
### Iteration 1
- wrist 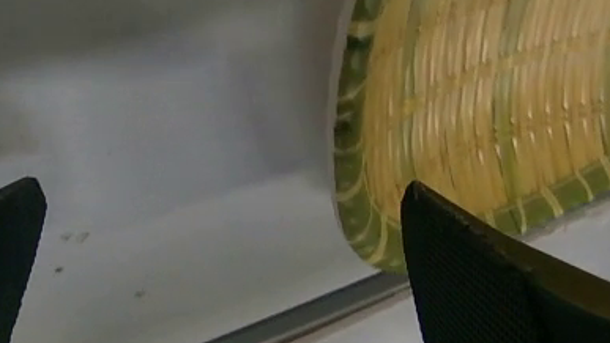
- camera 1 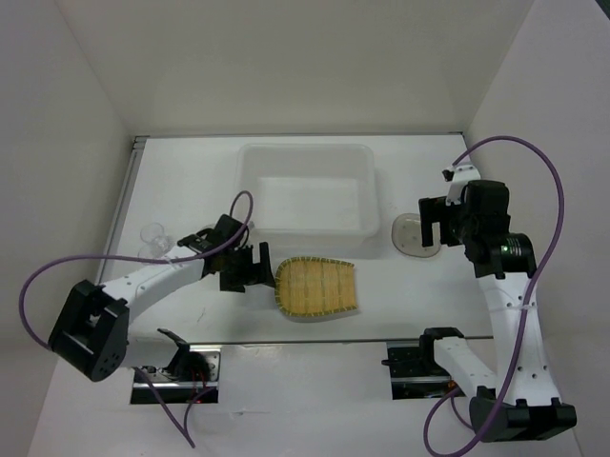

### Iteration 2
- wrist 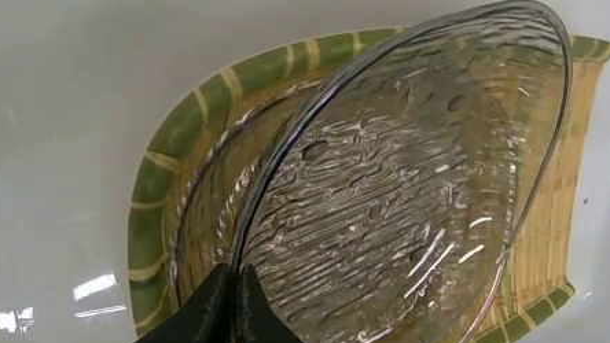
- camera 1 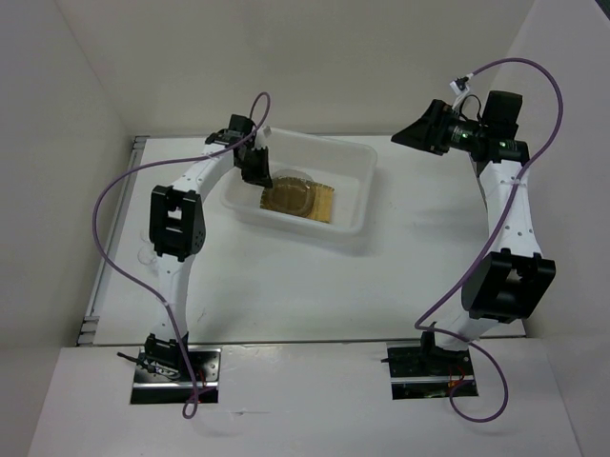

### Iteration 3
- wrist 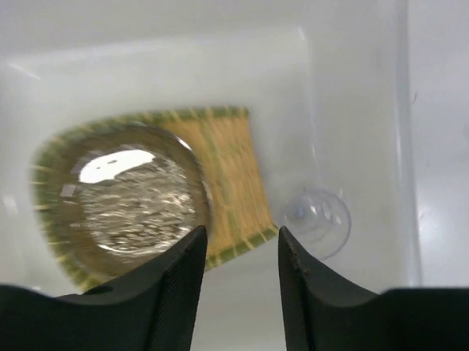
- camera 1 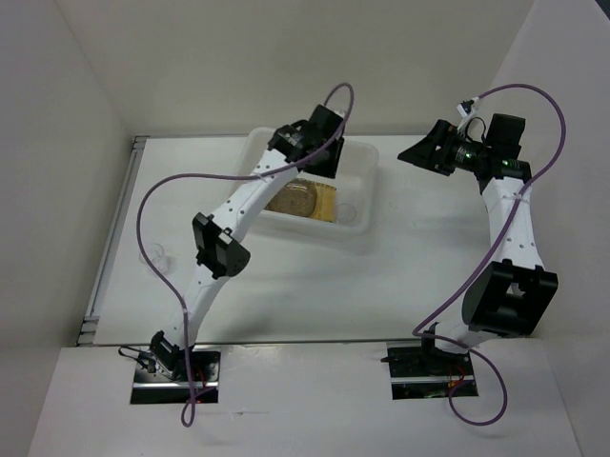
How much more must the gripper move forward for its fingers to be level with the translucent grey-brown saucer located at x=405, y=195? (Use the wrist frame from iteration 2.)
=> 1.7in.
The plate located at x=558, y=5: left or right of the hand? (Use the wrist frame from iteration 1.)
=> Right.
